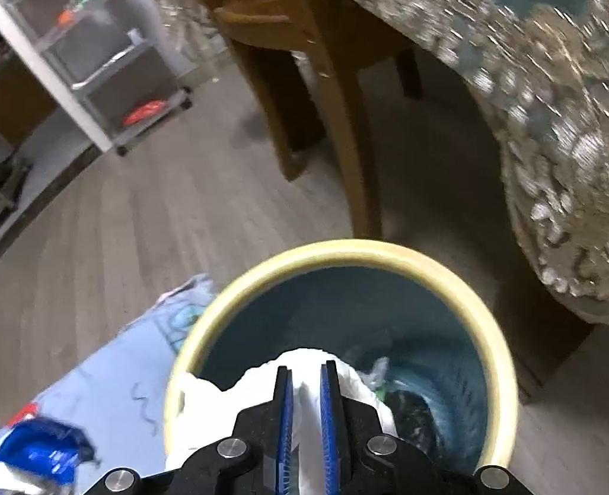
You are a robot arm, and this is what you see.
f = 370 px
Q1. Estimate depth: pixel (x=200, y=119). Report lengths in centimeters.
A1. 115.4 cm

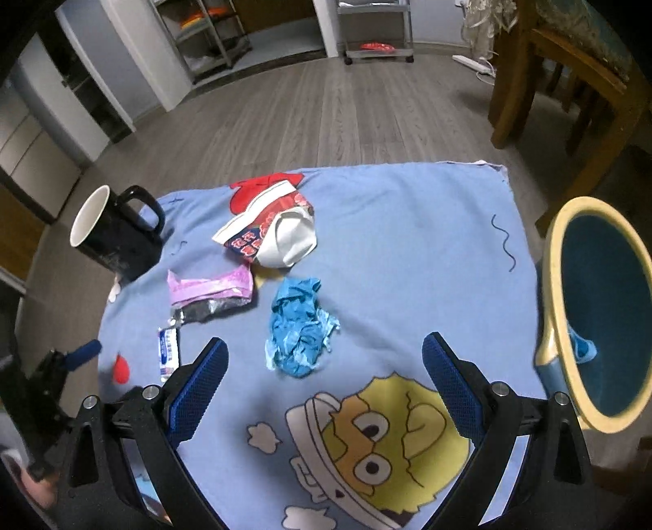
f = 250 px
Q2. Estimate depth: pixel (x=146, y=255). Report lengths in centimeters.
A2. 25.3 cm

